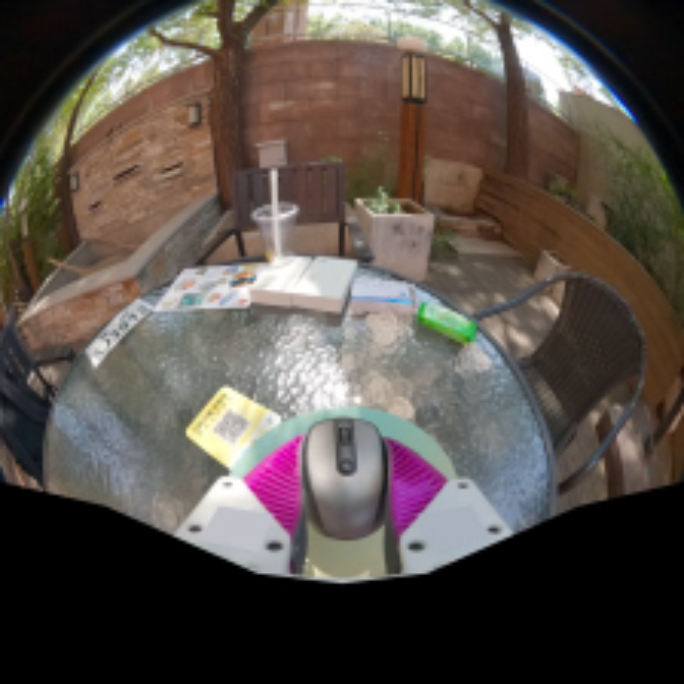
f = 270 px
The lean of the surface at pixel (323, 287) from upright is 88°.
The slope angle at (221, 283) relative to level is 1°.
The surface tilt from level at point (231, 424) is 0°.
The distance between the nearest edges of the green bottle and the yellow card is 9.4 inches.
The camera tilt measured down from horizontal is 45°.
